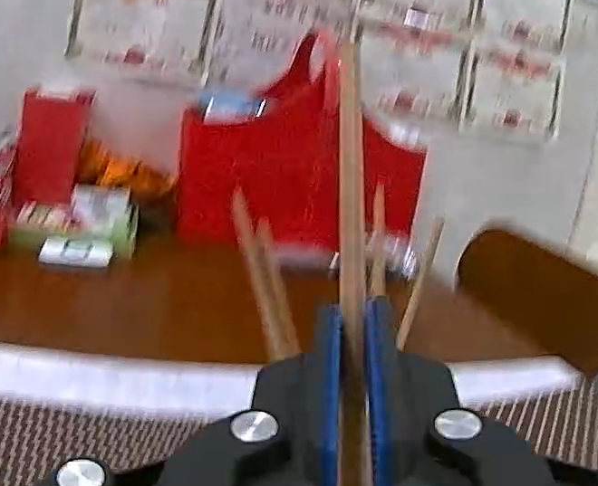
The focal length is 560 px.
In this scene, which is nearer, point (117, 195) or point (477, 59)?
point (117, 195)

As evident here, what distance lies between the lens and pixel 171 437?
1.362 feet

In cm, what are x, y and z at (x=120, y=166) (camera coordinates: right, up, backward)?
(-30.3, 12.4, -90.3)

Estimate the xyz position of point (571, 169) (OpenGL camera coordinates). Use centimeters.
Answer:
(68.6, 17.4, -128.5)

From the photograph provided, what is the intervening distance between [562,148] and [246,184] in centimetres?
83.3

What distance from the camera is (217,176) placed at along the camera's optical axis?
868mm

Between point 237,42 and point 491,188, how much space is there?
25.99 inches

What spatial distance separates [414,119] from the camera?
44.48 inches

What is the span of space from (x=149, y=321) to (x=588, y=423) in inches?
18.91

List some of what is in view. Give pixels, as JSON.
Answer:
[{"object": "wooden chopstick", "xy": [350, 187]}]

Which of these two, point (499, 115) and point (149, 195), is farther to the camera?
point (499, 115)

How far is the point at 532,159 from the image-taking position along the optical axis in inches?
48.88

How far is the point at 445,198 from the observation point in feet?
3.965

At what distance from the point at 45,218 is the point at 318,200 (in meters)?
0.437

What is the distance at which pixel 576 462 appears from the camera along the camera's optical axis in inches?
17.31

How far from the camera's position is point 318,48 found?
36.43 inches

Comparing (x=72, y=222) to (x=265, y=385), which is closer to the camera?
(x=265, y=385)

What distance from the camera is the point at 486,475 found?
6.9cm
